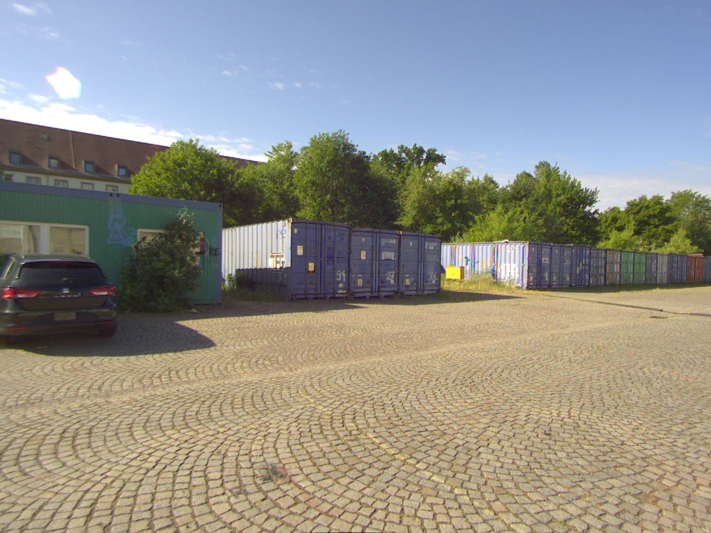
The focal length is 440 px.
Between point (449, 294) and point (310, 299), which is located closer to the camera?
point (310, 299)

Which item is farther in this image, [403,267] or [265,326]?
[403,267]

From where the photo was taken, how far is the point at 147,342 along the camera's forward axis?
7.10 meters

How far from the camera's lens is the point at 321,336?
8.35 m

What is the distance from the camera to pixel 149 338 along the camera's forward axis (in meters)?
7.47

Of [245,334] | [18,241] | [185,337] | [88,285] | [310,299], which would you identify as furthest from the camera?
[310,299]

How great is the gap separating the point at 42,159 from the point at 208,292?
59.0m

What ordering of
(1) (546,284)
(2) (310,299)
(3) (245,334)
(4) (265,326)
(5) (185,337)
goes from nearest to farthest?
1. (5) (185,337)
2. (3) (245,334)
3. (4) (265,326)
4. (2) (310,299)
5. (1) (546,284)

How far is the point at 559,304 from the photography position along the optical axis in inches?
611

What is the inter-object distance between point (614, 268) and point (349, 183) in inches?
885

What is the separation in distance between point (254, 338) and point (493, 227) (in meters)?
29.1

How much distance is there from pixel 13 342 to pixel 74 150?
219 ft

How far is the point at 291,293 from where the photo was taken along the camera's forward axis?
14.8 m

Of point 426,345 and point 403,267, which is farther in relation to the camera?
point 403,267

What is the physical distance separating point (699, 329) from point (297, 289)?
434 inches

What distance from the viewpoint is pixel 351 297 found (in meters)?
15.2

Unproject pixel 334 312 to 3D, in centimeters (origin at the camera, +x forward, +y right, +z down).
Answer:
(1116, -55, 113)

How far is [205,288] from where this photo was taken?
43.5 ft

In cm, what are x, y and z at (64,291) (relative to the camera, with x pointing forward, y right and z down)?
(669, -447, 37)

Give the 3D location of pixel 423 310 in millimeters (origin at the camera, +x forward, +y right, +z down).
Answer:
(12485, 1938, 1200)

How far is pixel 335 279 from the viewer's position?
15.9 m

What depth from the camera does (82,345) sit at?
6.76 meters

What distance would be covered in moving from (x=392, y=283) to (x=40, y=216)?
38.2 feet
